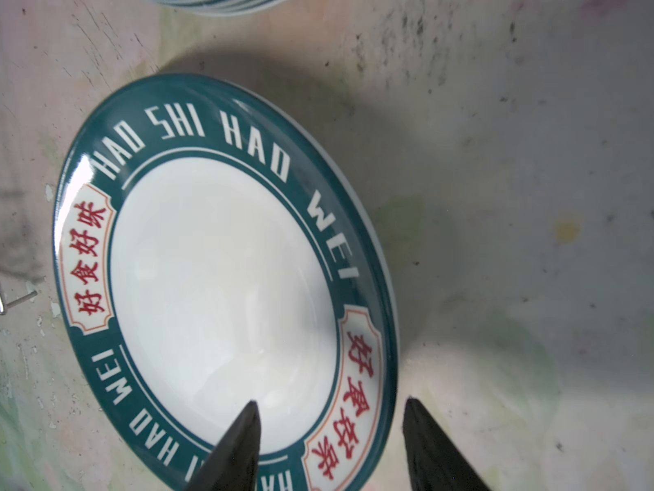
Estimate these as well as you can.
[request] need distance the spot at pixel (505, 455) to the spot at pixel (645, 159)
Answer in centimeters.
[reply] 11.2 centimeters
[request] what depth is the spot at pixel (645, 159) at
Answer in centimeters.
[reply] 8.3 centimeters
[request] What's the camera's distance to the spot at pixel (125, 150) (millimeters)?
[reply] 136 millimeters
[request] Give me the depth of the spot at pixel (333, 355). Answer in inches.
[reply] 4.6 inches
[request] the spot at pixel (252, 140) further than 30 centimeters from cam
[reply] no
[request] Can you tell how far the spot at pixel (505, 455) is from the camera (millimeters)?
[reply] 112 millimeters
